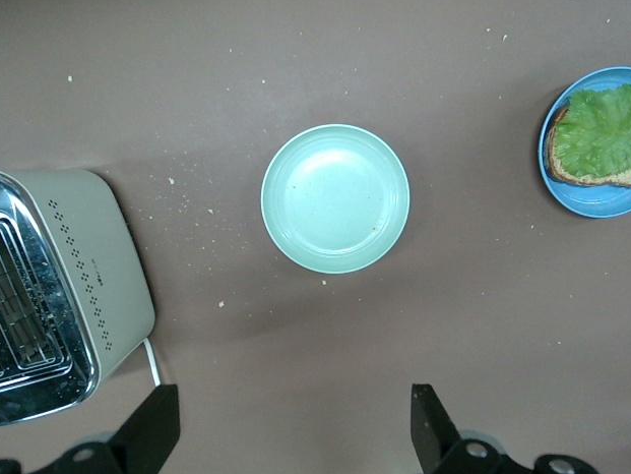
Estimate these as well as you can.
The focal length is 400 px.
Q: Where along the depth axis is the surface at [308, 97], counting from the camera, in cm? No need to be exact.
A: Its depth is about 52 centimeters.
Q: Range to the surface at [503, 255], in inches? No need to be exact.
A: Estimated at 22 inches.
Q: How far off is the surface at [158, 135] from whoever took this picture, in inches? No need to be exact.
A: Close to 21 inches.
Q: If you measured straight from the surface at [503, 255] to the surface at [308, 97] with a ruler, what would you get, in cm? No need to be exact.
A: 36 centimeters or so.
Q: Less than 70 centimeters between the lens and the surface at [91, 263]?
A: Yes.
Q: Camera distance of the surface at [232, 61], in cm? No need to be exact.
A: The surface at [232, 61] sits about 51 centimeters away.
